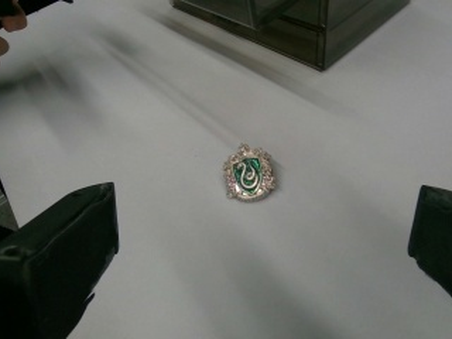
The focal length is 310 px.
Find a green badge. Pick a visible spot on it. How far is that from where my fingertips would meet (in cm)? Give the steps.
Where the fingertips would meet: at (255, 193), depth ≈ 11.2 cm
Green badge: at (250, 173), depth ≈ 20.0 cm
Ahead = object depth - fingertip depth = 20.0 - 11.2 = 8.8 cm
Right of the fingertips ≈ 0.4 cm
Down from the fingertips ≈ -0.7 cm
Straight-line distance = √(ahead² + right² + down²) = √(8.8² + 0.4² + (-0.7)²) = 8.8 cm
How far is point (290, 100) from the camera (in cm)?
24.3
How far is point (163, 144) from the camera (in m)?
0.24
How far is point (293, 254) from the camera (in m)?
0.17
